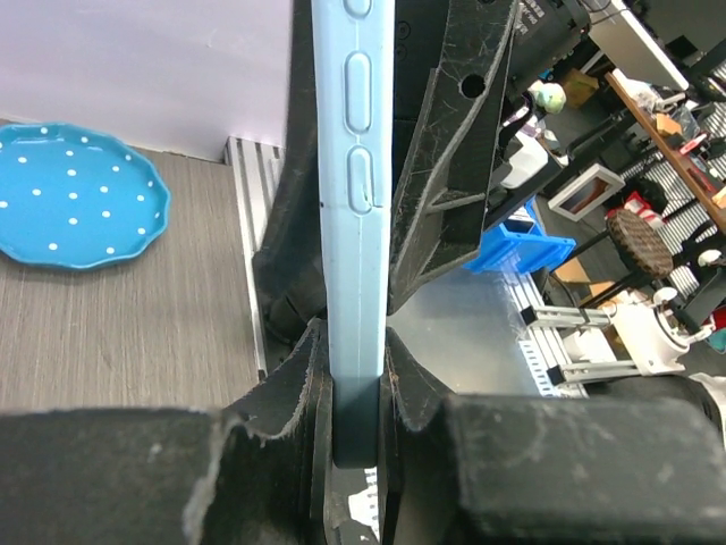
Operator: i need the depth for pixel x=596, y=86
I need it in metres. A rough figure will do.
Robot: It's roughly 3.95 metres from the lens.
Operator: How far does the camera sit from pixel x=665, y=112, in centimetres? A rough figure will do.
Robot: About 256 centimetres.
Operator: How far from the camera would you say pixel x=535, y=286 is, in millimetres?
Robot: The camera is 897 millimetres from pixel x=535, y=286.
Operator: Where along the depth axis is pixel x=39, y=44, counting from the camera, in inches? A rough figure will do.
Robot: About 19 inches.
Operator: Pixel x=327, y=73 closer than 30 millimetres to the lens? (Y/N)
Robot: N.
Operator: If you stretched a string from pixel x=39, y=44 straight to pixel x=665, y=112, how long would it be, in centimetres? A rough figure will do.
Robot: I get 303 centimetres.
